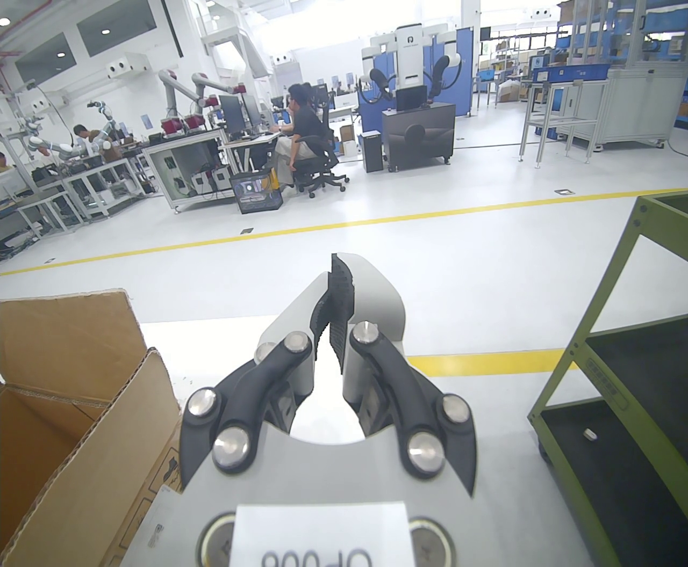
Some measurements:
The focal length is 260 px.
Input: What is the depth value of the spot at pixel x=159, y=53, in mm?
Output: The spot at pixel x=159, y=53 sits about 4519 millimeters away.
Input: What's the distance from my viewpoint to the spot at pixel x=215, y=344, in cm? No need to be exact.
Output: Looks like 52 centimeters.
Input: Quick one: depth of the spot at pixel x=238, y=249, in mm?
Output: 2276 millimeters from the camera.
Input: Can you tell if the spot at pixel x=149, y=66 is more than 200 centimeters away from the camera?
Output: Yes.
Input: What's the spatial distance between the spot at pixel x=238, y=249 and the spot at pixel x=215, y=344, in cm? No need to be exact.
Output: Estimated: 189 centimeters.
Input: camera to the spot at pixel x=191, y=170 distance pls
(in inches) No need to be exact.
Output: Roughly 133 inches.
